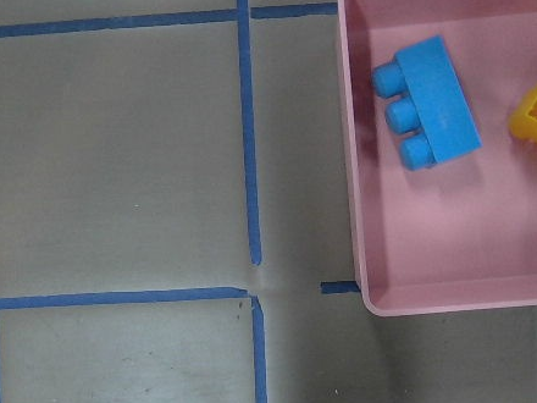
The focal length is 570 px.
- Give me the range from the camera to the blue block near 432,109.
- 44.7 centimetres
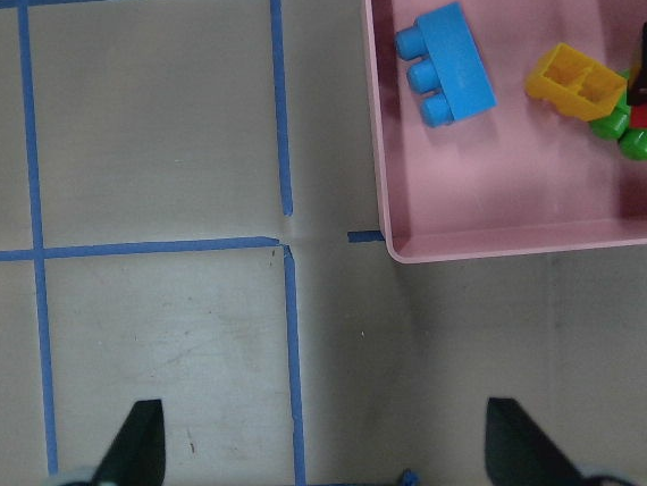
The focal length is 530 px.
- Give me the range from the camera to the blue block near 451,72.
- 44.7 centimetres
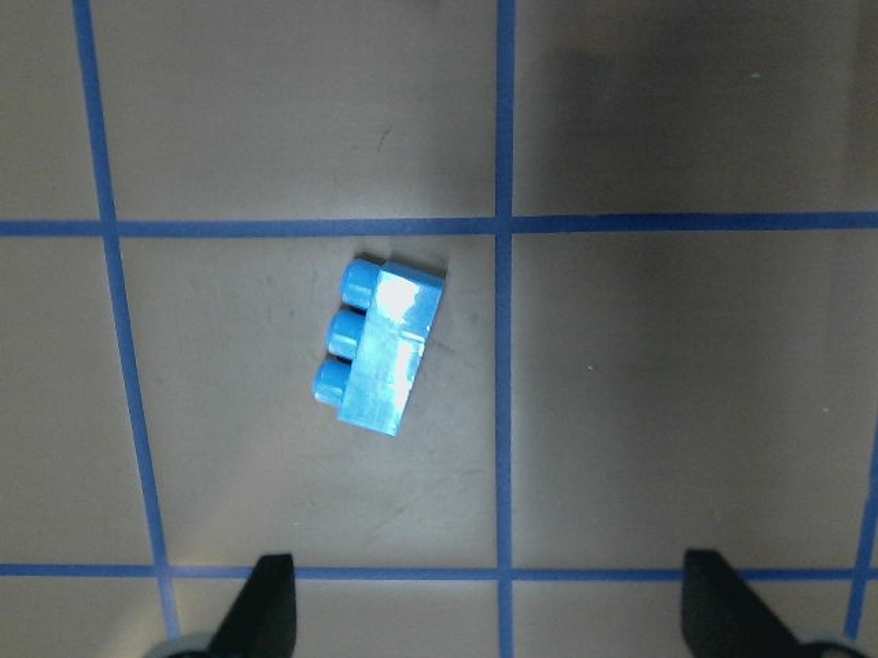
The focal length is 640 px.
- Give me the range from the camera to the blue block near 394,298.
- 36.3 centimetres
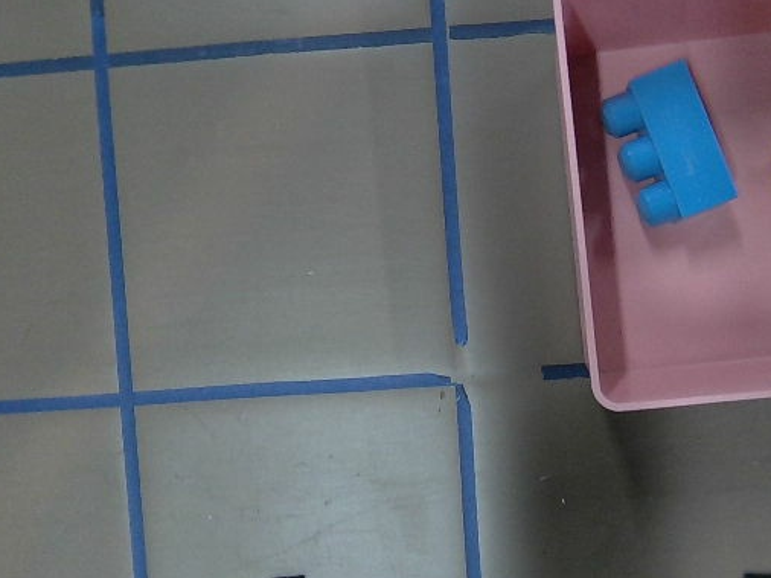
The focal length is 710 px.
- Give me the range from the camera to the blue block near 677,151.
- 44.9 centimetres
